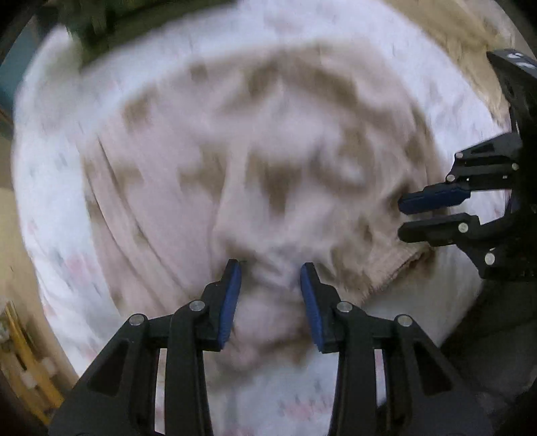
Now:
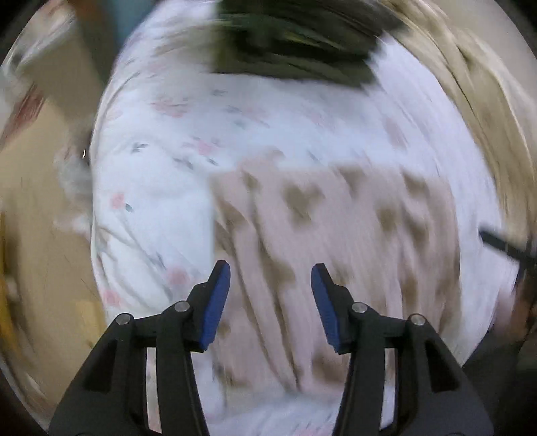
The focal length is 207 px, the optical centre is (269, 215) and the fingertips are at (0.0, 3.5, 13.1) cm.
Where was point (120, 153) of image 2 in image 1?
[27, 189]
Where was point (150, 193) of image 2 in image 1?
[45, 205]
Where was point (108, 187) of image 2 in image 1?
[25, 220]
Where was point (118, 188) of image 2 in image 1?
[30, 216]
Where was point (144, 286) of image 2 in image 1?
[59, 288]
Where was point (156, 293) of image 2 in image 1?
[66, 290]
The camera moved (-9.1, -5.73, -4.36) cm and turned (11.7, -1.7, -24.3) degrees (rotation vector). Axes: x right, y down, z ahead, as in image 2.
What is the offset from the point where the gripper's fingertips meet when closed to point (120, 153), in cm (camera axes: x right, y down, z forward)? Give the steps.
Match in image 1: (27, 189)
Lens distortion: too large to triangulate
Depth by eye ≈ 17.7 cm
Right of the camera ≈ -16.4 cm
Down from the camera ≈ -6.8 cm
Offset = (right, down, depth) - fingertips = (-16.4, -6.8, 17.7) - (0.0, 3.5, 13.1) = (-16.4, -10.3, 4.6) cm
Between the fingers? no
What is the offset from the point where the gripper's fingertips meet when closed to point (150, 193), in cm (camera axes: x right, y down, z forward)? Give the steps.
Match in image 1: (45, 205)
Lens distortion: too large to triangulate
Depth by eye ≈ 17.1 cm
Right of the camera ≈ -11.2 cm
Down from the camera ≈ -2.1 cm
Offset = (right, down, depth) - fingertips = (-11.2, -2.1, 17.1) - (0.0, 3.5, 13.1) = (-11.2, -5.6, 4.0) cm
Between the fingers? no
